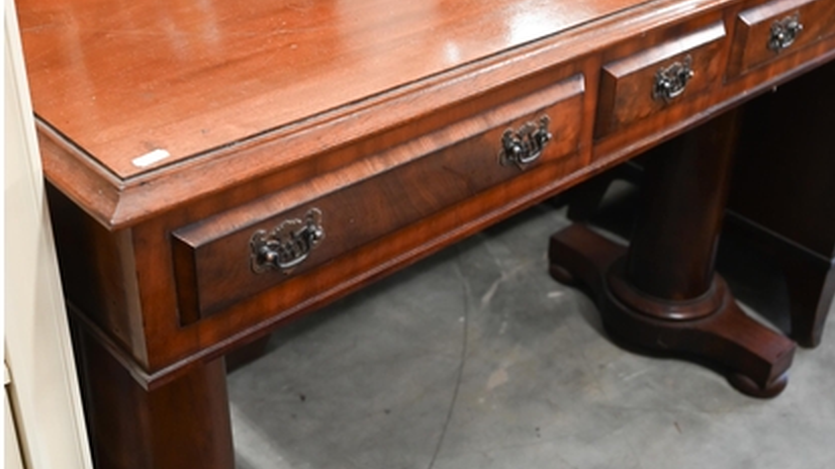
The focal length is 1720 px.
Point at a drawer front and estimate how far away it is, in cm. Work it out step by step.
Position in the image: (375, 197)
Edge pixels: (176, 282), (581, 112)
Apparent span = sqrt((581 - 176)**2 + (282 - 112)**2) = 439 px
True span ~ 45.7 cm
Depth = focal length * true span / apparent span = 1720 * 45.7 / 439 = 179.1 cm
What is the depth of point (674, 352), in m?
2.858
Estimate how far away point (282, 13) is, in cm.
192.9
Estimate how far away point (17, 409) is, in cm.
169.0
